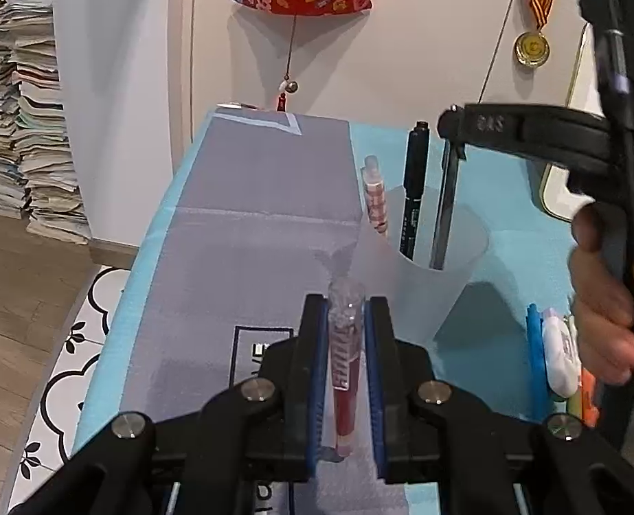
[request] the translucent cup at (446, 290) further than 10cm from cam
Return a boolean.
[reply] true
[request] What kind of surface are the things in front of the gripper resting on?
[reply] A table with a blue and grey covering
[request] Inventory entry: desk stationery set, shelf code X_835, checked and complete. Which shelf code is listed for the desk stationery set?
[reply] X_835
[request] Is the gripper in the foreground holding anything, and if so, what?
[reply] It has a slim pink and clear pen-like item between its jaws.
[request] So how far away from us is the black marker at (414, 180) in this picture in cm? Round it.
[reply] 25
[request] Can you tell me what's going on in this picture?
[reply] A gripper with black jaws is at a pink pen-like item above a covered table, near a translucent cup of pens, while a hand holds another black device at the right.
